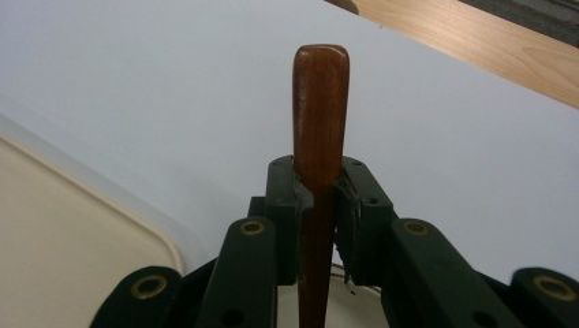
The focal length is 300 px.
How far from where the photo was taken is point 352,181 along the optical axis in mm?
88

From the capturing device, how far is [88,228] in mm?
185

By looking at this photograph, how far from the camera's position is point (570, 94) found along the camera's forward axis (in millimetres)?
261

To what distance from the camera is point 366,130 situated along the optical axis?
22.3 centimetres

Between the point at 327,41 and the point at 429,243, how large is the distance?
223mm

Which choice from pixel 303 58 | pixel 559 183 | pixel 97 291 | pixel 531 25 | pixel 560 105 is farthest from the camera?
pixel 531 25

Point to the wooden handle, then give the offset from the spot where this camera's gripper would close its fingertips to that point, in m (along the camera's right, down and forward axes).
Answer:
[318, 108], offset (0.000, -0.022, -0.028)

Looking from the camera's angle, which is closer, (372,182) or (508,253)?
(372,182)

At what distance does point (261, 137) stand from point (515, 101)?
0.202 metres

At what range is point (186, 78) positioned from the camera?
0.235 m

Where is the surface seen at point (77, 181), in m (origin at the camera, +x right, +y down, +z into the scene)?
(-0.138, 0.011, 0.193)

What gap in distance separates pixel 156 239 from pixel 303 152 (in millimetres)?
138

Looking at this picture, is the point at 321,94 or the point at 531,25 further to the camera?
the point at 531,25

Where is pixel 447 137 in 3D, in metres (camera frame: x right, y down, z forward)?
(0.119, -0.020, 0.222)

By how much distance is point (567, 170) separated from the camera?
0.213 metres

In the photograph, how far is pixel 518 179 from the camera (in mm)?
211

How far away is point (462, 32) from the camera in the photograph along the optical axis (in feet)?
0.932

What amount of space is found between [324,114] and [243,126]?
144 mm
